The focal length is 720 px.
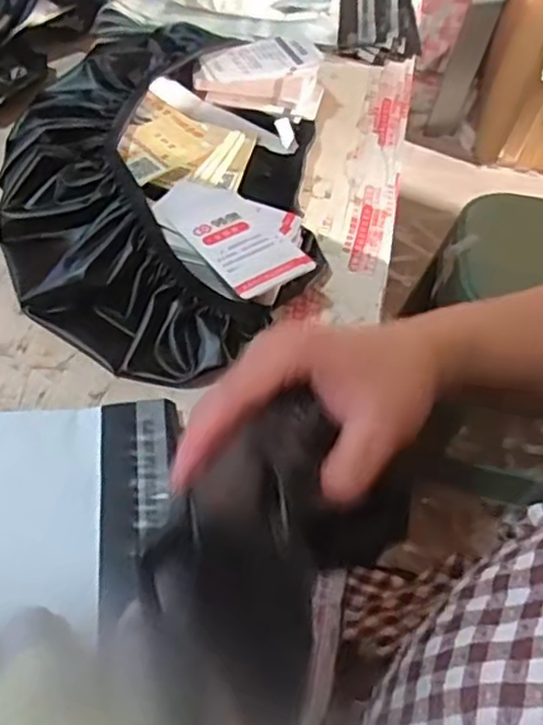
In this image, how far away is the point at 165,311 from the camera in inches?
19.69

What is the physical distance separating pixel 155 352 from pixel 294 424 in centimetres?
19.6

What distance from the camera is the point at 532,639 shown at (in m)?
0.261

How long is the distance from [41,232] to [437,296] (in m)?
0.701

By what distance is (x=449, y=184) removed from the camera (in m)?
2.041

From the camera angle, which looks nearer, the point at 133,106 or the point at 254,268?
the point at 254,268

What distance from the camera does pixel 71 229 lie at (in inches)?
21.02

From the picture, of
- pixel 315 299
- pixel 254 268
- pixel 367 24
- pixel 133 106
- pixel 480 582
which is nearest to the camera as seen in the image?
pixel 480 582

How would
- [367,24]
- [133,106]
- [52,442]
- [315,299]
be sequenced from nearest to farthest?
1. [52,442]
2. [315,299]
3. [133,106]
4. [367,24]

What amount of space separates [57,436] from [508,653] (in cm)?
29.0

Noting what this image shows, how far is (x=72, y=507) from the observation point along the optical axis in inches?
16.85

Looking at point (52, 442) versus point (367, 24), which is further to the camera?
point (367, 24)

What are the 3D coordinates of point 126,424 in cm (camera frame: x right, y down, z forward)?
(-9.3, 3.8, 45.1)

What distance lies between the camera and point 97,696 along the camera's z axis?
0.318 m

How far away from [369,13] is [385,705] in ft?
2.368

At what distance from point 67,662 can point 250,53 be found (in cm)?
54.1

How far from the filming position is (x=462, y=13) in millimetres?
1902

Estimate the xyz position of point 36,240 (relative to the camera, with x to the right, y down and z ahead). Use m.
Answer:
(-0.182, -0.095, 0.533)

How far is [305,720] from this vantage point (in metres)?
0.377

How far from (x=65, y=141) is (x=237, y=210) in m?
0.162

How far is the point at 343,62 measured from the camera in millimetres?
754

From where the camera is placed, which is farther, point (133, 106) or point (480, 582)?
point (133, 106)

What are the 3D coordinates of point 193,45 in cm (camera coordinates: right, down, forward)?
(-7.5, -30.0, 65.3)
